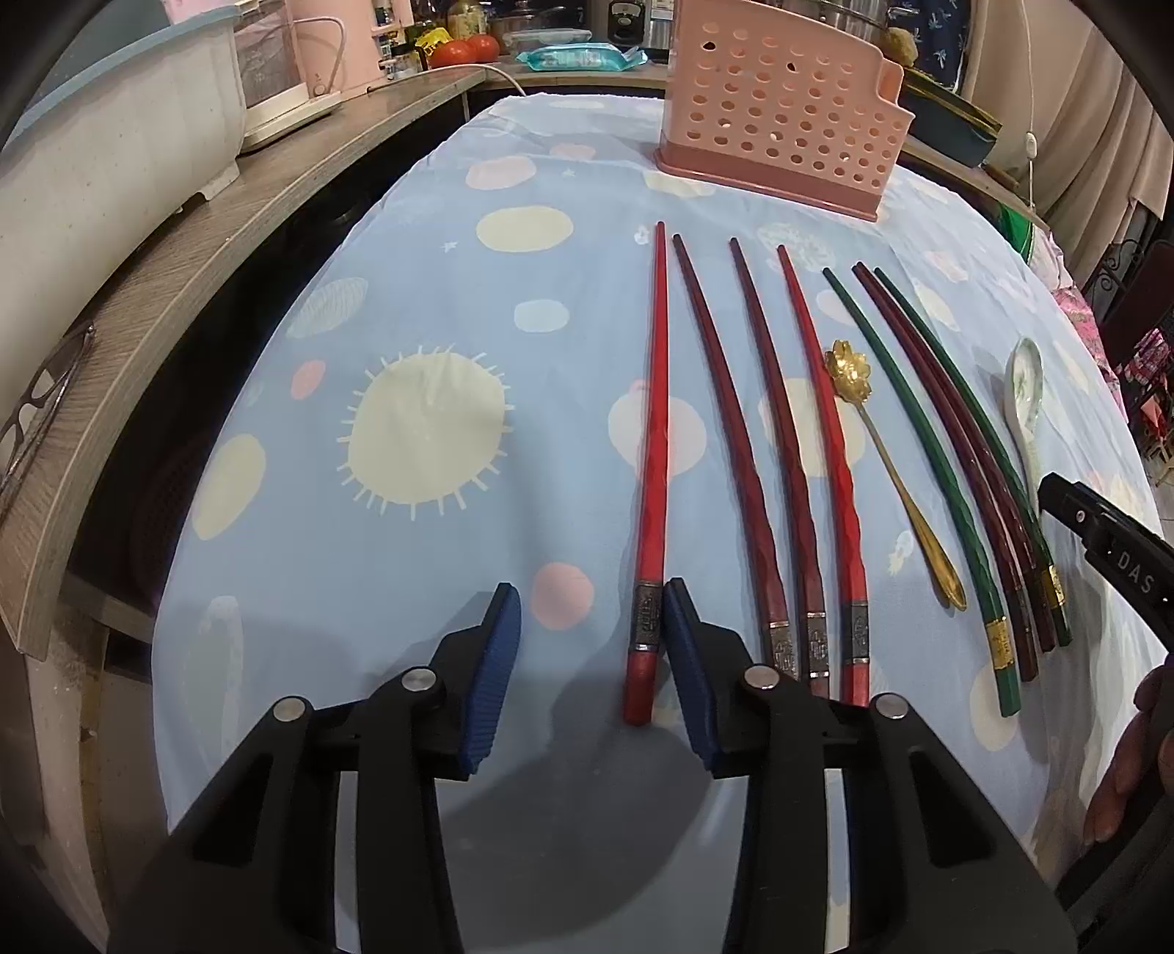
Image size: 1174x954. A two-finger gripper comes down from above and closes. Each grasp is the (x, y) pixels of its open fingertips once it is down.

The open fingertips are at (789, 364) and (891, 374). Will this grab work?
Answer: Yes

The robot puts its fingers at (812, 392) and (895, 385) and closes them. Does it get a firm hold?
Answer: No

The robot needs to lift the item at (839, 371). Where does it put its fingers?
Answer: [[803, 377], [882, 365]]

